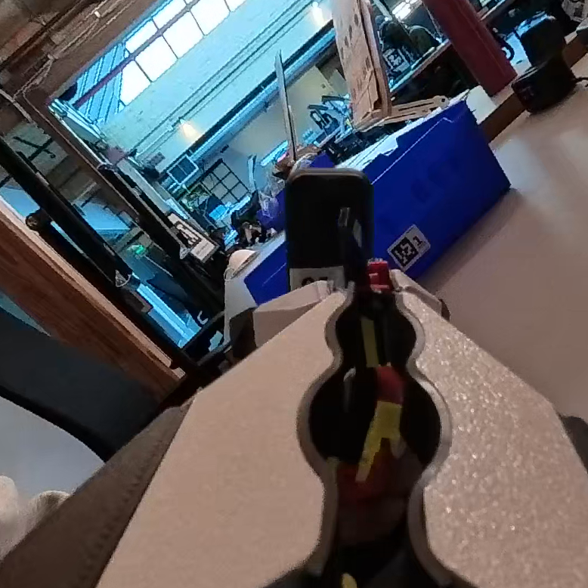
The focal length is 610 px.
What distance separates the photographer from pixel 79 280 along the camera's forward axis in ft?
6.80

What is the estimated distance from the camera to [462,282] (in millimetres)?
514

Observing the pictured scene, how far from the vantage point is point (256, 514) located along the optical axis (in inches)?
3.00

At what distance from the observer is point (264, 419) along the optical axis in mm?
93

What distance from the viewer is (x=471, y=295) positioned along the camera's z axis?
47.3cm

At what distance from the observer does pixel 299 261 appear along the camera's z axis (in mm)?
318

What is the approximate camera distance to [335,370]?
103mm

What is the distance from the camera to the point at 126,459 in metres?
0.09

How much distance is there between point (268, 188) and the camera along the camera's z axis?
90.78 inches
